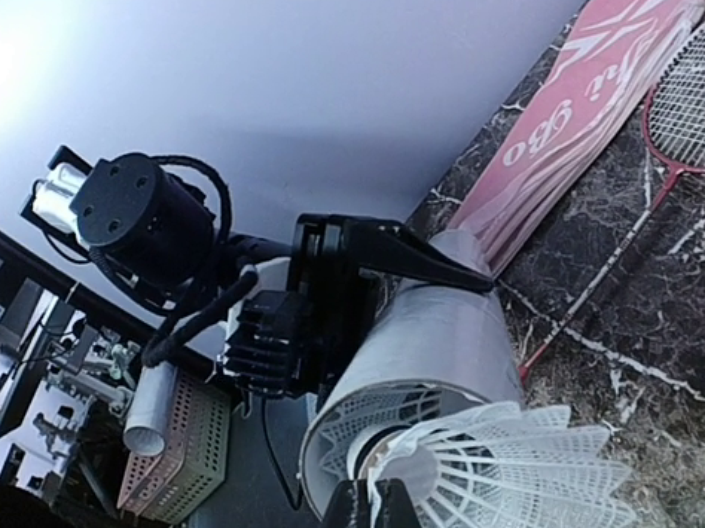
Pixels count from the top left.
Question: I want to know how far pixel column 60, row 21 is from the camera. Use centimetres. Return JSON.
Answer: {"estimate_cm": 58.4}

Question: Given pixel column 203, row 110 and pixel column 388, row 369, return the one farther from the camera. Return JSON.
Answer: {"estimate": "pixel column 203, row 110"}

Question: Farther one, pixel column 139, row 485 or pixel column 436, row 378? Return JSON.
Answer: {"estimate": "pixel column 139, row 485"}

Question: Find the distance between pixel column 213, row 519 and the camera. Use centimetres. Return JSON.
Answer: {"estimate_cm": 73.0}

Question: From pixel column 436, row 378, how far is pixel column 213, row 519? Use centimetres. Return JSON.
Answer: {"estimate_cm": 75.1}

Question: How far is pixel column 482, row 316 from where the picture was taken? Use centimetres. Return JSON.
Answer: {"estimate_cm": 21.4}

